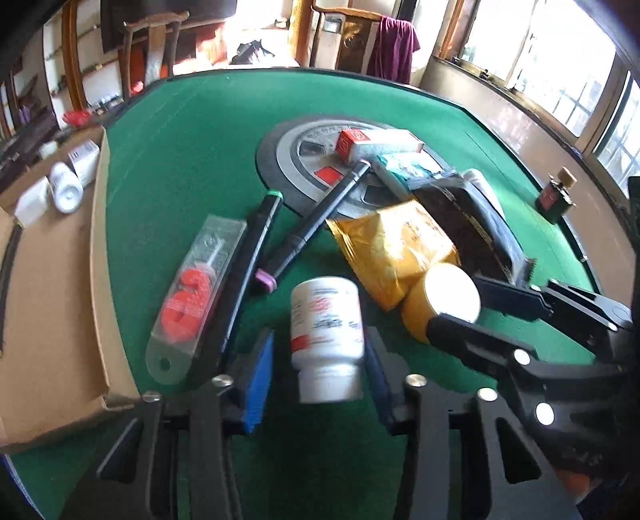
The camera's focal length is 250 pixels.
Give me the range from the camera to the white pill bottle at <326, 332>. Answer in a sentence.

In camera coordinates, the white pill bottle at <326, 332> has a depth of 100 millimetres.

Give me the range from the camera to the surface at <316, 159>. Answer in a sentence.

In camera coordinates, the surface at <316, 159> has a depth of 221 millimetres.

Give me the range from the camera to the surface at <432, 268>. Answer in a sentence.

In camera coordinates, the surface at <432, 268> has a depth of 128 millimetres.

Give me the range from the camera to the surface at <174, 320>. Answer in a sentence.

In camera coordinates, the surface at <174, 320> has a depth of 113 millimetres.

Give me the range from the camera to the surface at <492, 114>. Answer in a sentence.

In camera coordinates, the surface at <492, 114> has a depth of 975 millimetres.

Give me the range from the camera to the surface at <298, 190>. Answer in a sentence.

In camera coordinates, the surface at <298, 190> has a depth of 196 millimetres.

